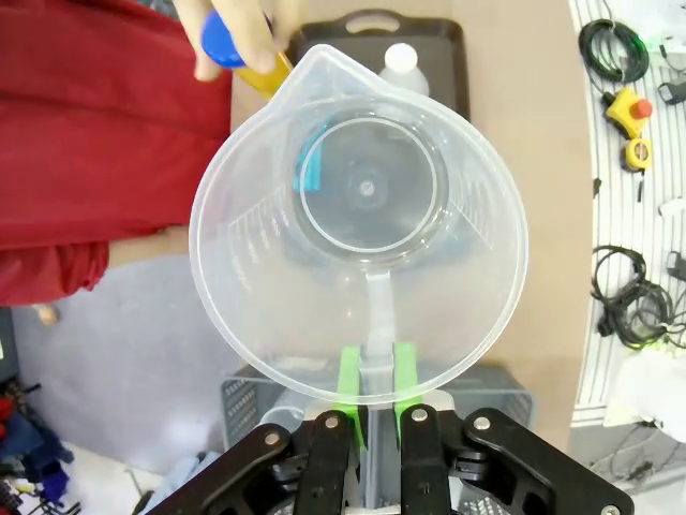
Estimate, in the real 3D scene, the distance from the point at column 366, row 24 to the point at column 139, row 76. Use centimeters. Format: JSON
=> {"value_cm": 36}
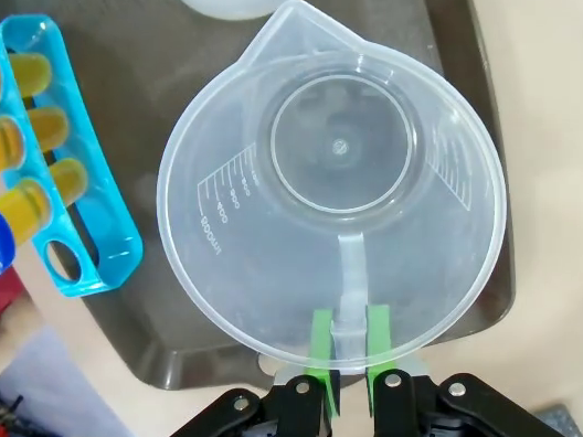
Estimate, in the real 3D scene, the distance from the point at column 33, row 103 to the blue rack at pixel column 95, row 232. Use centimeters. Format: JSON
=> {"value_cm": 10}
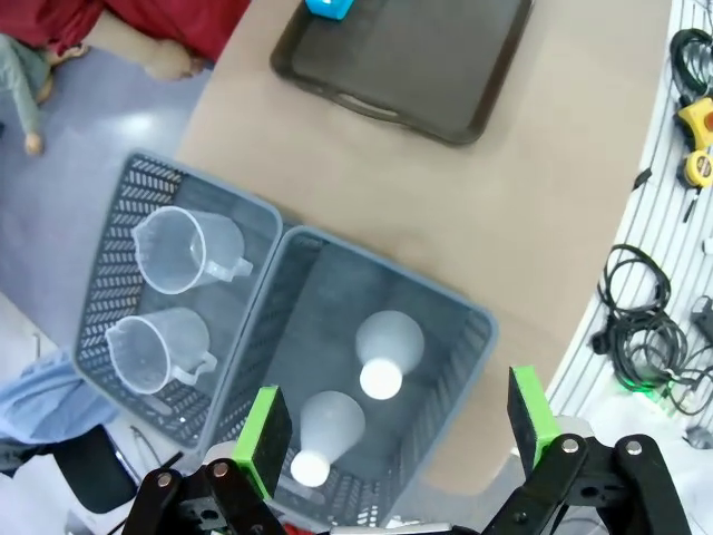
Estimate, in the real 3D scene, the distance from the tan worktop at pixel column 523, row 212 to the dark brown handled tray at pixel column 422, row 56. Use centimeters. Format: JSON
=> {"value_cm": 24}
